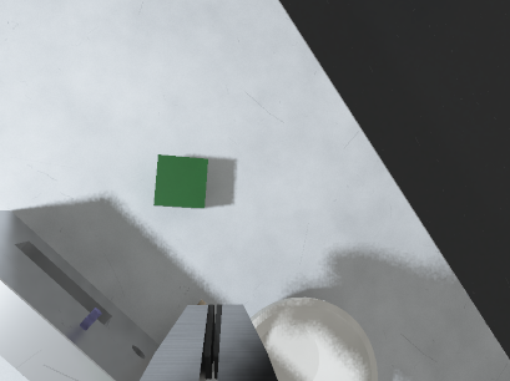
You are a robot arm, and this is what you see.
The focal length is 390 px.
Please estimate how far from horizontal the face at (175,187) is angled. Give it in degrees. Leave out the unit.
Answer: 0
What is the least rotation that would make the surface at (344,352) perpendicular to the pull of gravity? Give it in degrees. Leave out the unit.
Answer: 54
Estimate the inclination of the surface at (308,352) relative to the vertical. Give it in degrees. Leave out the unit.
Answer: 90
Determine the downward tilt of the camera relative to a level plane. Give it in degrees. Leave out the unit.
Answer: 76
